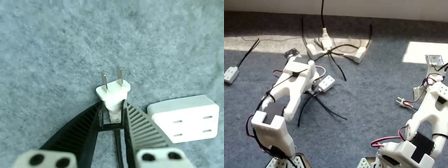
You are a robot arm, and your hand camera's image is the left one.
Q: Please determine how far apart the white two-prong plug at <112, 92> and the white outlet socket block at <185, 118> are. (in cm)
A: 5.9 cm.
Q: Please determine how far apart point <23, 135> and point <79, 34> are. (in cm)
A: 10.7 cm.
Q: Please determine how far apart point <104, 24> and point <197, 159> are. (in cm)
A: 15.5 cm.
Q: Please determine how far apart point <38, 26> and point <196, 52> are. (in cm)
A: 11.2 cm.
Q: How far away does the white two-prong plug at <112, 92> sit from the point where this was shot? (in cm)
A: 11.7 cm.
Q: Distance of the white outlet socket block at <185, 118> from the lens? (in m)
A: 0.120 m.
